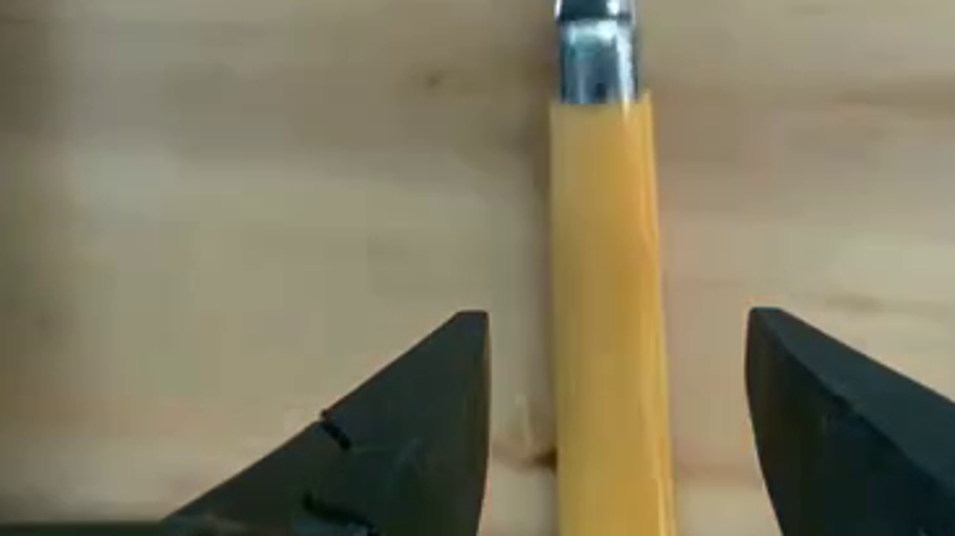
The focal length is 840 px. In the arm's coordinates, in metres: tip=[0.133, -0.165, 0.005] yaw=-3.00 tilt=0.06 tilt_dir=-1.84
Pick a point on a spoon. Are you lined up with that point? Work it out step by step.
Spoon: pixel (605, 279)
Spot straight below the gripper: (623, 306)
Gap right in the image: about -0.003 m
Gap up in the image: about 0.003 m
Image right, in the arm's axes = (cos(yaw), sin(yaw)) = (cos(-3.00), sin(-3.00)) = (-0.990, -0.141)
Image up, in the arm's axes = (-sin(yaw), cos(yaw)) = (0.141, -0.990)
Move = gap right * image right + gap up * image up = -0.003 * (-0.990, -0.141) + 0.003 * (0.141, -0.990) = (0.003, -0.003) m
Target = tip + move = (0.133, -0.165) + (0.003, -0.003) = (0.136, -0.168) m
Length of the move = sqrt(0.003^2 + (-0.003)^2) = 0.004 m
Lined up (within 0.02 m)? 0.004 < 0.02, so yes
